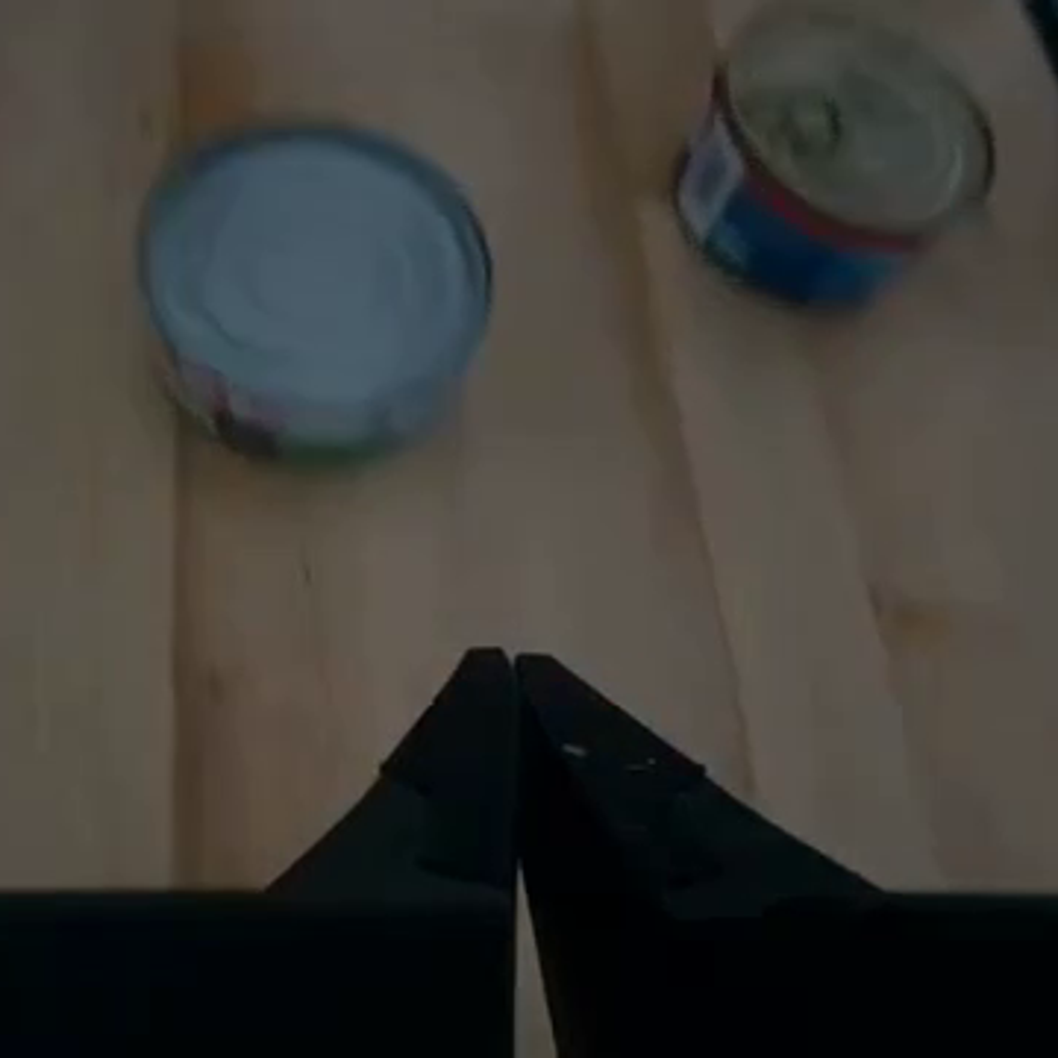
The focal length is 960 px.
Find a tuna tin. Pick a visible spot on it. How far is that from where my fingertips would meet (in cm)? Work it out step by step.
Where the fingertips would meet: at (526, 706), depth ≈ 11.0 cm
Tuna tin: at (839, 151), depth ≈ 26.9 cm
Ahead = object depth - fingertip depth = 26.9 - 11.0 = 15.9 cm
Right of the fingertips ≈ 10.4 cm
Down from the fingertips ≈ -12.9 cm
Distance = sqrt(ahead^2 + right^2 + down^2) = sqrt(15.9^2 + 10.4^2 + (-12.9)^2) = 23.0 cm
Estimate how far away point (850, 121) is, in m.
0.274
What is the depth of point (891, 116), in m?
0.278
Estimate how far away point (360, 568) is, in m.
0.233
